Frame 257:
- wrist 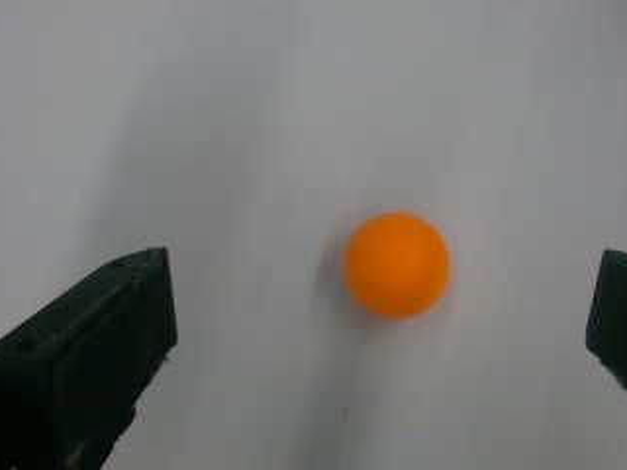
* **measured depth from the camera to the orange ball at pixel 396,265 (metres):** 0.15
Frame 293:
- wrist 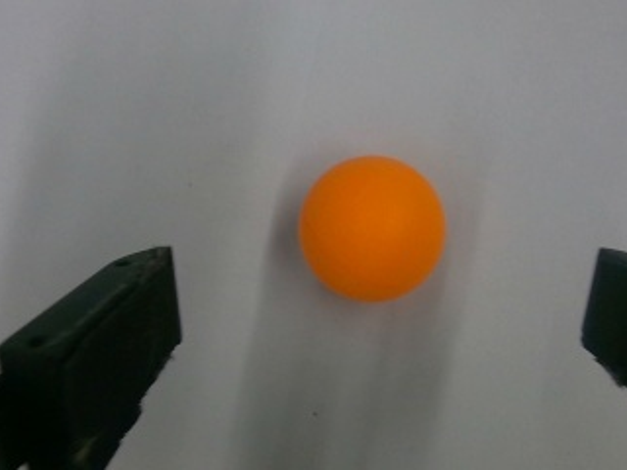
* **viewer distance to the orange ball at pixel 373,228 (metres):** 0.11
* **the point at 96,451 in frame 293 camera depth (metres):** 0.06
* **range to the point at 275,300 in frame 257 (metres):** 0.19
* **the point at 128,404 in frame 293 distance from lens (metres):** 0.07
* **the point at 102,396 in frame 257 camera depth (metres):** 0.07
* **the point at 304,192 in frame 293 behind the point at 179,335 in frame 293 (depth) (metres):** 0.06
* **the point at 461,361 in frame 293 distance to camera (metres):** 0.14
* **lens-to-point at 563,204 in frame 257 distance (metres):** 0.18
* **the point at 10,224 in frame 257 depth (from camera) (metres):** 0.22
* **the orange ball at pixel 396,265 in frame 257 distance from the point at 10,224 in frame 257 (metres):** 0.19
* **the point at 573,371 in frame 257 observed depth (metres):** 0.17
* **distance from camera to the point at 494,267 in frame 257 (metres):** 0.18
